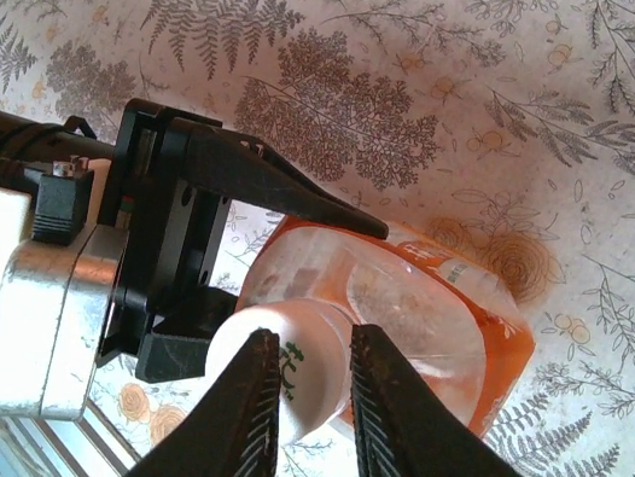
(1) If the gripper traveled in a straight line from the camera to each object, which trip would be longer, the cap seen at column 313, row 374 or the bottle seen at column 431, row 308?
A: the cap B: the bottle
Solution: B
(2) If you widened the canvas to add room next to the cap seen at column 313, row 374 on the side away from the bottle seen at column 431, row 308, which edge would you extend, right or left?
A: left B: right
Solution: A
(3) A person stands across from the camera looking straight at it. To that person, is the cap seen at column 313, row 374 on the left or right side of the bottle seen at column 431, row 308?
A: right B: left
Solution: A
